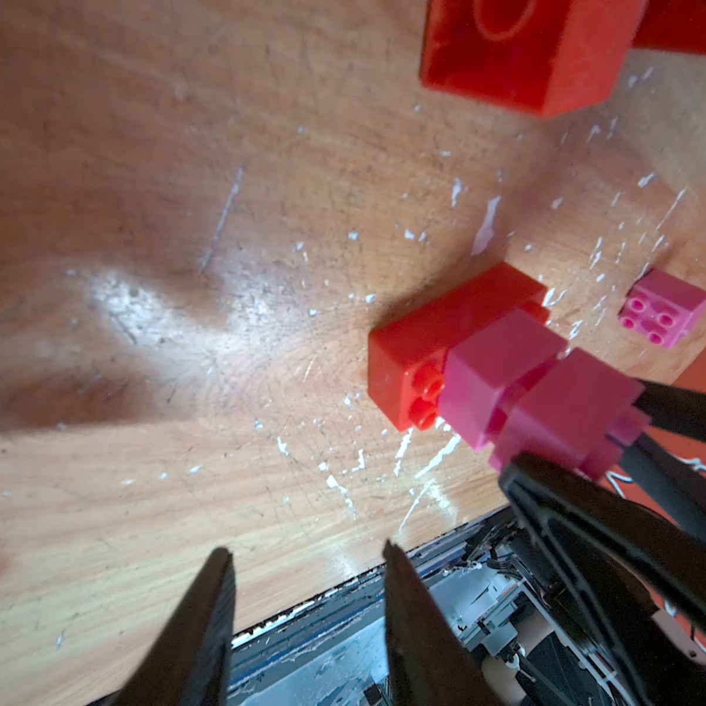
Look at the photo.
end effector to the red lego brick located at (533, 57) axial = 1.8 cm
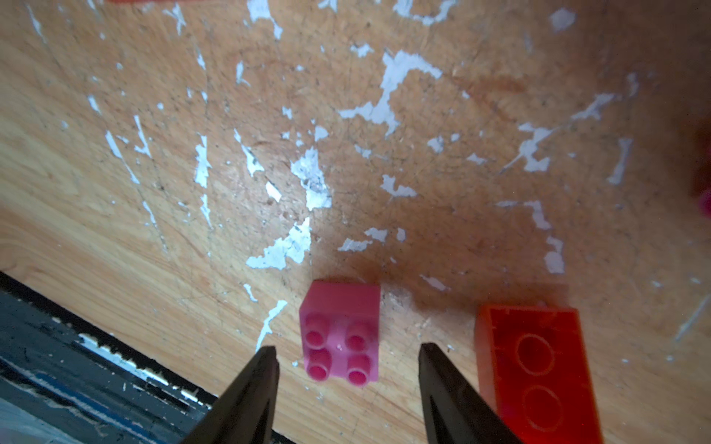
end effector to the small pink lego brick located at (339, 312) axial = 0.7 cm
